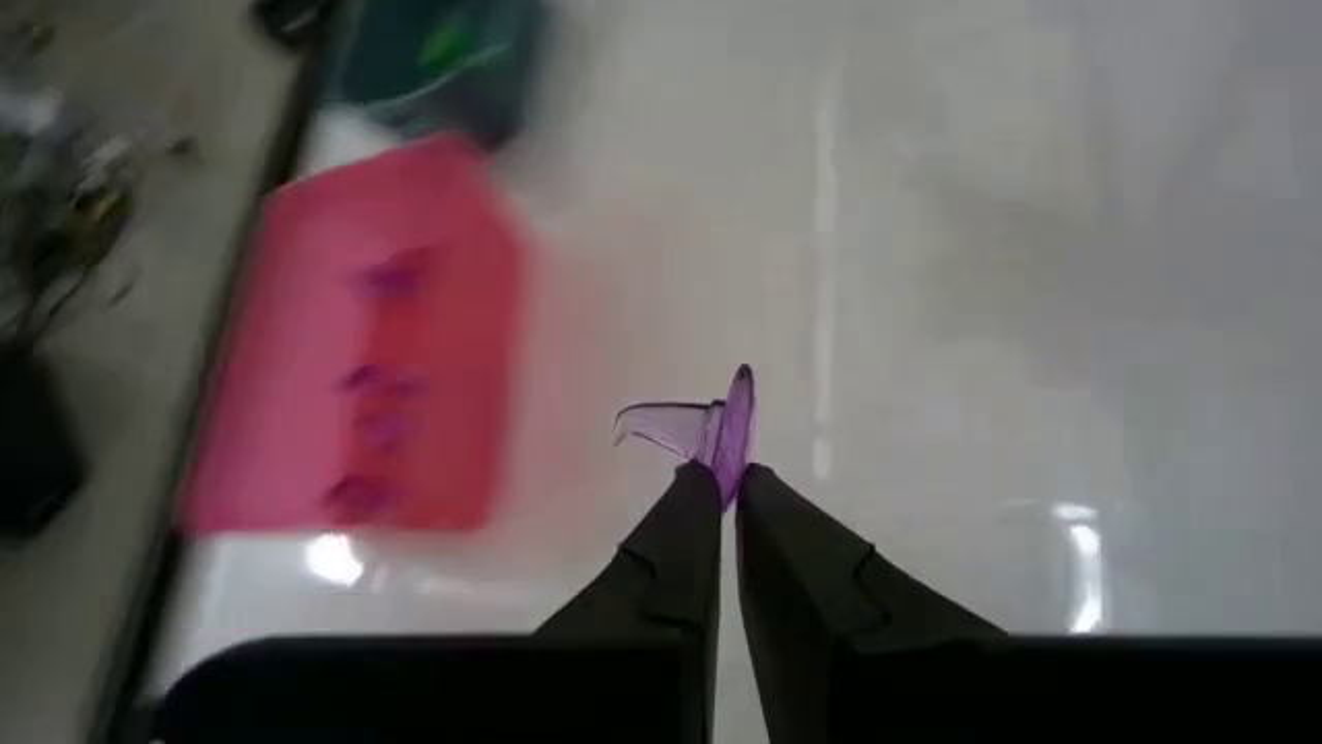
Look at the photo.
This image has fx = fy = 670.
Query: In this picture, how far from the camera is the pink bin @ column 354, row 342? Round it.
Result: 37 centimetres
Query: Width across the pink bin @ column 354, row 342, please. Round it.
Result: 14 centimetres
